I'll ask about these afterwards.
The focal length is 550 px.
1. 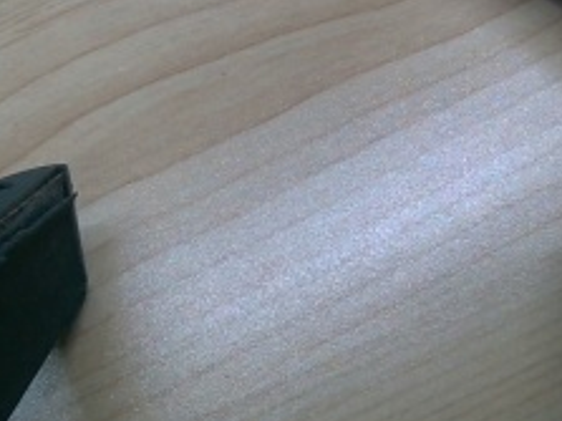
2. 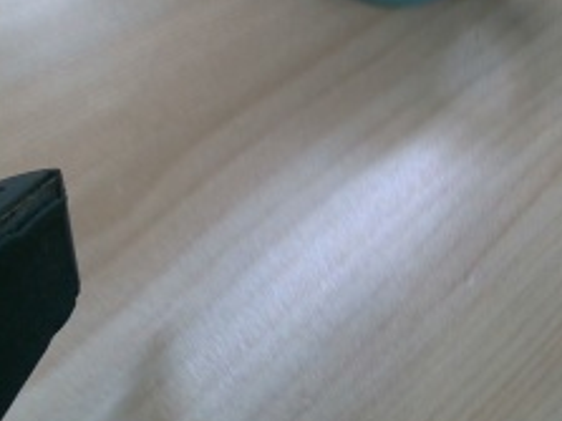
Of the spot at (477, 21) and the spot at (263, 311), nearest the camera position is the spot at (263, 311).
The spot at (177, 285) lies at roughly thirteen centimetres from the camera.
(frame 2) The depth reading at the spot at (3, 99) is sixteen centimetres.
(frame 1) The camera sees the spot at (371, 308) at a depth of ten centimetres.
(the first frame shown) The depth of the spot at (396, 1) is twelve centimetres.
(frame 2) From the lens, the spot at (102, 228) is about fourteen centimetres away.
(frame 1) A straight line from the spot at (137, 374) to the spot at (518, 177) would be eight centimetres long.
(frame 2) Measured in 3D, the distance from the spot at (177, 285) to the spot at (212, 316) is one centimetre.
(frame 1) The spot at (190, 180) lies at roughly eleven centimetres from the camera.
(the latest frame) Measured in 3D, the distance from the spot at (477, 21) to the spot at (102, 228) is thirteen centimetres.
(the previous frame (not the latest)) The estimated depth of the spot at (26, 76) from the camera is twelve centimetres.
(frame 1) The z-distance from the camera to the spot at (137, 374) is ten centimetres.
